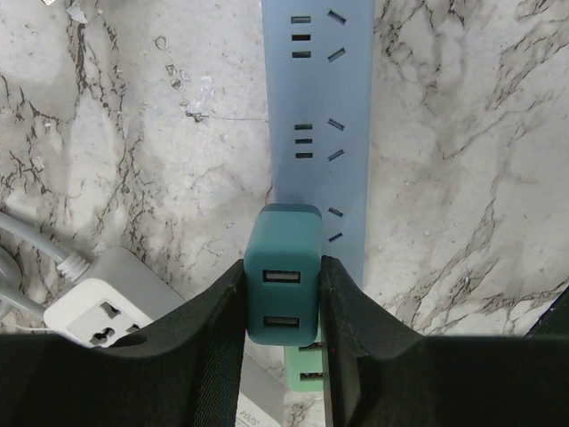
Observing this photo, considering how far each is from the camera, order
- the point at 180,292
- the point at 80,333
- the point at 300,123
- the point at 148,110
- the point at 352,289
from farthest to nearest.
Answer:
1. the point at 180,292
2. the point at 80,333
3. the point at 148,110
4. the point at 300,123
5. the point at 352,289

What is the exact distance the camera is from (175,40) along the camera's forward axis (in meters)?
0.180

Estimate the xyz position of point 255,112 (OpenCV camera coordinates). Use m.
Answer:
(-0.014, -0.050, 0.194)

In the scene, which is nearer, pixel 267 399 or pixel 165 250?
pixel 165 250

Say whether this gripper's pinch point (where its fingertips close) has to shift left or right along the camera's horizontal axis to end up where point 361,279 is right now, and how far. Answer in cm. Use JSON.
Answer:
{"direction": "right", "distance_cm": 4.0}

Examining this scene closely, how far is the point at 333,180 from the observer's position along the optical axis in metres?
0.178

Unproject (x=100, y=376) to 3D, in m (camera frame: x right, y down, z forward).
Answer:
(-0.020, 0.017, 0.042)

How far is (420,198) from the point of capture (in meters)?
0.211

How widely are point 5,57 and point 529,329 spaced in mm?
338

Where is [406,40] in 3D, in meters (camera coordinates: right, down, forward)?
(0.057, -0.081, 0.178)

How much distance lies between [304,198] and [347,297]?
8.7cm

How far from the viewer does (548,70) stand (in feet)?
0.596

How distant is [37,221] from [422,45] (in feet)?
0.734

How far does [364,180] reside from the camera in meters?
0.178

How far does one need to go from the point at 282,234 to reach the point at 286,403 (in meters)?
0.196

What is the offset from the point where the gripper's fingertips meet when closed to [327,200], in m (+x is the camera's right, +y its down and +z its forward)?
(0.020, -0.026, 0.033)

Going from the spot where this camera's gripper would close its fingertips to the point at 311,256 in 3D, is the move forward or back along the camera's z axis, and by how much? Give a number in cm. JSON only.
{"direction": "back", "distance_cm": 2.3}

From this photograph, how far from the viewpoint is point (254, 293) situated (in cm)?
13.0

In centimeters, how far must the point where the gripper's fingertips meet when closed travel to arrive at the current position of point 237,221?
7.6

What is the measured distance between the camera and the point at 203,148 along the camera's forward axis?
0.202 m

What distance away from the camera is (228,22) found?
0.177 m

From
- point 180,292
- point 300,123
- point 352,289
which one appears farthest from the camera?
point 180,292

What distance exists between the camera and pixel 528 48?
0.178 metres

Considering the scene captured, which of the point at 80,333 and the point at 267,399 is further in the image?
the point at 267,399

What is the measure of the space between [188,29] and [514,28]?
0.151 metres

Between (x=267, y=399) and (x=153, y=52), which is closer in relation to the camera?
(x=153, y=52)
